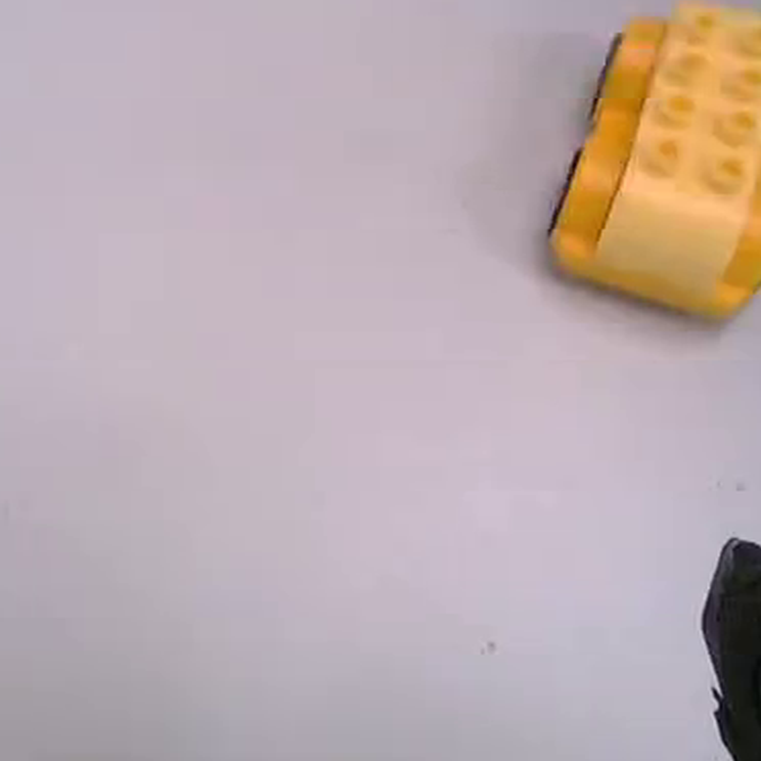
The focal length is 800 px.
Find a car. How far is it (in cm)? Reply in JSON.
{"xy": [682, 152], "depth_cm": 21.2}
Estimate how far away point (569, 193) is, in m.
0.222
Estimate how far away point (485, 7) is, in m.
0.290
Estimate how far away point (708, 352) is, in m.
0.227
